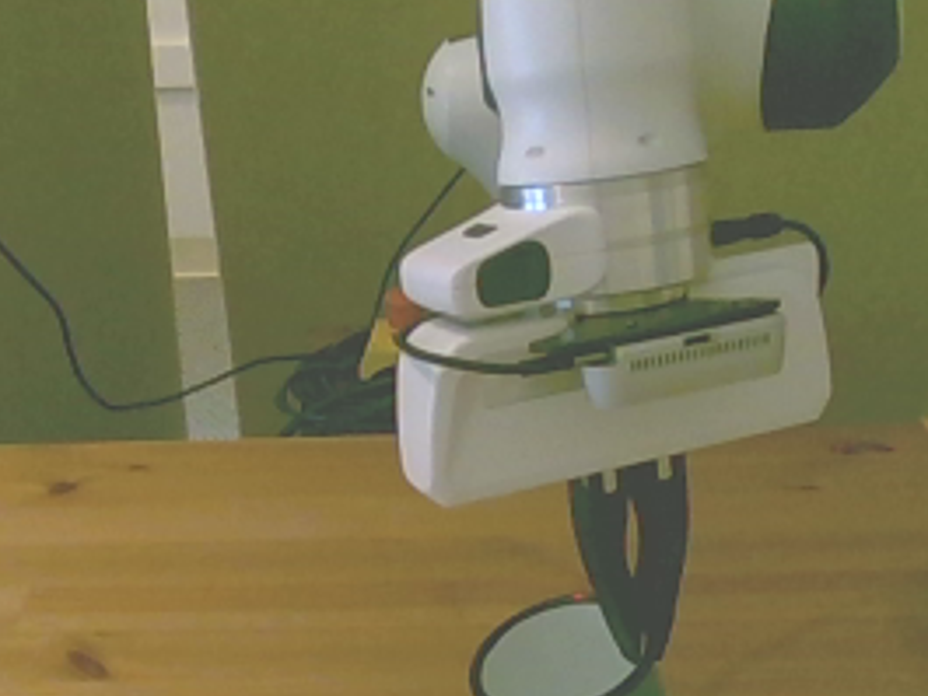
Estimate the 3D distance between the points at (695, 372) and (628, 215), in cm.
8.8
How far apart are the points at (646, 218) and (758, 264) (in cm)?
7.9
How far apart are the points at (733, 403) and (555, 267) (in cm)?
11.7
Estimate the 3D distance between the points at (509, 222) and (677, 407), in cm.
11.2
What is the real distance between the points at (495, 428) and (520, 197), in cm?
9.5
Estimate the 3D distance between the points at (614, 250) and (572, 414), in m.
0.074
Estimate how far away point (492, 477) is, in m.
0.581
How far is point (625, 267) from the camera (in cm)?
55.0
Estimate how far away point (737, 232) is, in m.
0.601
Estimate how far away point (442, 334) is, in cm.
55.5
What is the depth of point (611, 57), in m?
0.524
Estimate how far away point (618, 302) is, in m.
0.566
